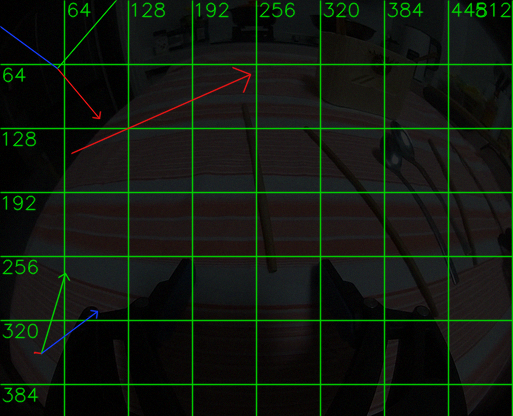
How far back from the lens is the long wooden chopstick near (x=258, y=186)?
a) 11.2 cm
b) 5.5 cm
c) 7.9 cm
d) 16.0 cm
d)
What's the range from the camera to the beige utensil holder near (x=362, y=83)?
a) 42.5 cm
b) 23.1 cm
b)
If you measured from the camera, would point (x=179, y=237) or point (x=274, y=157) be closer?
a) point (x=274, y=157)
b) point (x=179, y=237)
b)
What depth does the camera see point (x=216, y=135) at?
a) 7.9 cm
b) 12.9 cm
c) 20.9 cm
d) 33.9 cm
c)
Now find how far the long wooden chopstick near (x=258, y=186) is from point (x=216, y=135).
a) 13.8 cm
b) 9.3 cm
b)
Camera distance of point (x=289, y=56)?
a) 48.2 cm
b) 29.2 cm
a)
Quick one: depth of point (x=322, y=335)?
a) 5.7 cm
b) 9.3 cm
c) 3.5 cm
b)
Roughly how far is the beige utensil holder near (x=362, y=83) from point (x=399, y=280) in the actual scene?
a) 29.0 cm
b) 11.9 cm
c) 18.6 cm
a)
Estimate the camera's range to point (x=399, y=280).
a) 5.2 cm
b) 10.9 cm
b)
